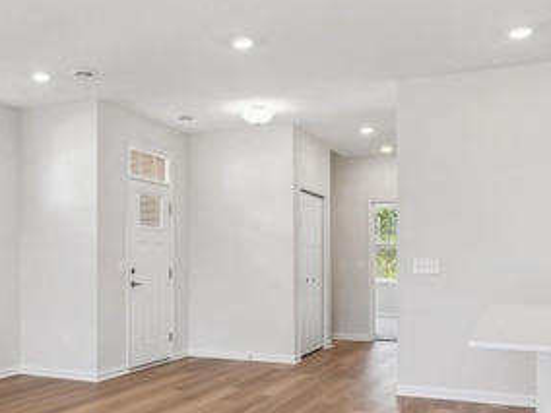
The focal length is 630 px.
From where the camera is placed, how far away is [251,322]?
7.44 metres

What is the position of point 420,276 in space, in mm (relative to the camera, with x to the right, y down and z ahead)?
(1202, 616, 5667)

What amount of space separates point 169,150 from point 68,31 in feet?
10.4

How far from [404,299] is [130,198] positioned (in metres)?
2.91

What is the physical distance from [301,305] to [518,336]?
5514 millimetres

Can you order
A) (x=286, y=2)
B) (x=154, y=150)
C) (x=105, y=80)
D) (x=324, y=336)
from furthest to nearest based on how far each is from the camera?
(x=324, y=336) → (x=154, y=150) → (x=105, y=80) → (x=286, y=2)

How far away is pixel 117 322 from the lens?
6.18 metres

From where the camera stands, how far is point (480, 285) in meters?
5.50

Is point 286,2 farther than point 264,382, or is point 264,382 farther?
point 264,382

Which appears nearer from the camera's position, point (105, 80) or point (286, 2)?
point (286, 2)

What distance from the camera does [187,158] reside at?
311 inches

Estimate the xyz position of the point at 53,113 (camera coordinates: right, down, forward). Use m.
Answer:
(-2.26, -0.95, 6.23)

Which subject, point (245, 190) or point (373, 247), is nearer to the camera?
point (245, 190)

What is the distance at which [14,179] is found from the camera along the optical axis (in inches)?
245

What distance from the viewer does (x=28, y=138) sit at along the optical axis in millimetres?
6311

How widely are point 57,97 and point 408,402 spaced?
422cm

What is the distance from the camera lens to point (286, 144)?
7.57 meters

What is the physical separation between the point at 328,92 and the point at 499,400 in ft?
10.0

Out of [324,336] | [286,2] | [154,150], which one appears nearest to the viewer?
[286,2]

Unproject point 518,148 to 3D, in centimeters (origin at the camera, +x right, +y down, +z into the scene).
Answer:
(189, -44, 552)

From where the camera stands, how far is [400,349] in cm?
566

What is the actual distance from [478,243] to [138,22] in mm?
3253

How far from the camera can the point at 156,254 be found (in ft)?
23.0
